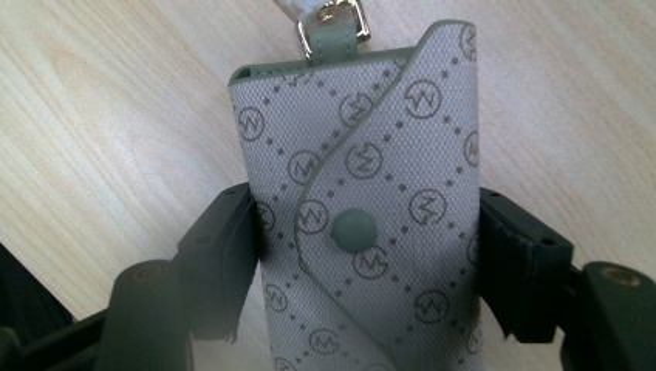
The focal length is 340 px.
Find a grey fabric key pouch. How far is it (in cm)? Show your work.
Pixel: (364, 224)
Edge pixels: (256, 199), (479, 194)
Span in the image = sqrt((479 - 256)^2 + (199 - 194)^2) = 223 px
Physical span: about 4.9 cm
Depth = focal length * physical span / span in the image = 340 * 4.9 / 223 = 7.5 cm
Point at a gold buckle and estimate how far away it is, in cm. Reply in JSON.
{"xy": [362, 22], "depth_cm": 8.8}
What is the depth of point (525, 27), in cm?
9.2
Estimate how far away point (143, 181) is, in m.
0.12
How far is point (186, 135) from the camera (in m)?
0.11
